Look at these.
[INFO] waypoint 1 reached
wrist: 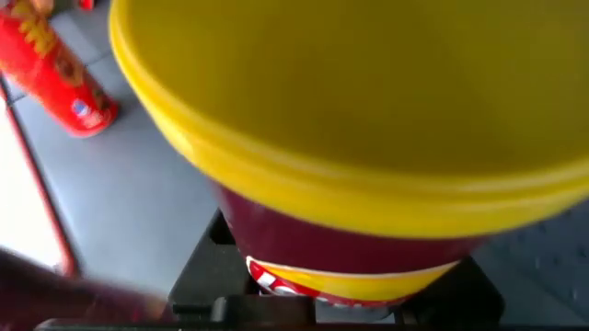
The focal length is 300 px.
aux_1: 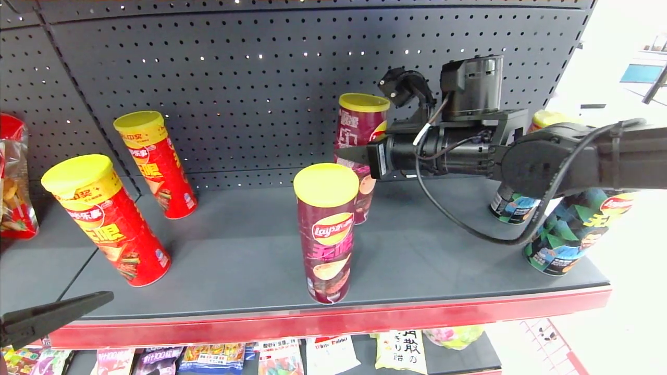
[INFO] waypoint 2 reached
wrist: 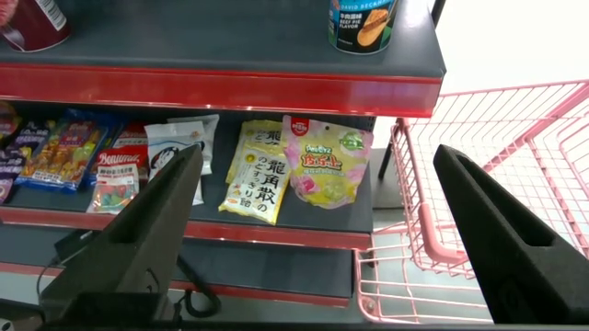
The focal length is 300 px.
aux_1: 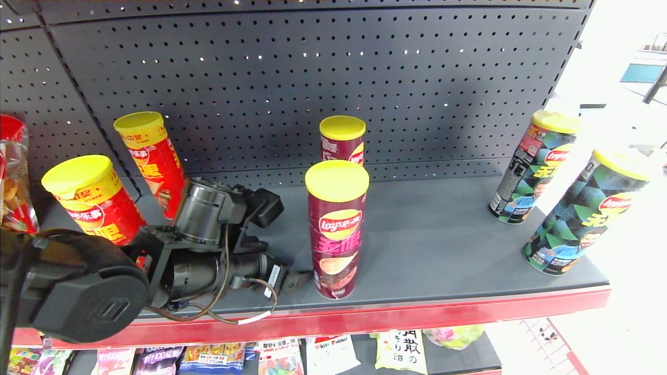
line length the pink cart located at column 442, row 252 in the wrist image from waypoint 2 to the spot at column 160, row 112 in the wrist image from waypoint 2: 0.749 metres
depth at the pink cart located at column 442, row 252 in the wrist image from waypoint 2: 0.396 metres
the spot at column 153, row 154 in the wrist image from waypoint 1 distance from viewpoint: 0.351 metres
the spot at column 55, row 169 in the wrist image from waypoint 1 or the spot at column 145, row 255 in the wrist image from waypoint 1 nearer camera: The spot at column 145, row 255 in the wrist image from waypoint 1
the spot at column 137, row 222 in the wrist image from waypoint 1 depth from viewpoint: 0.302 metres
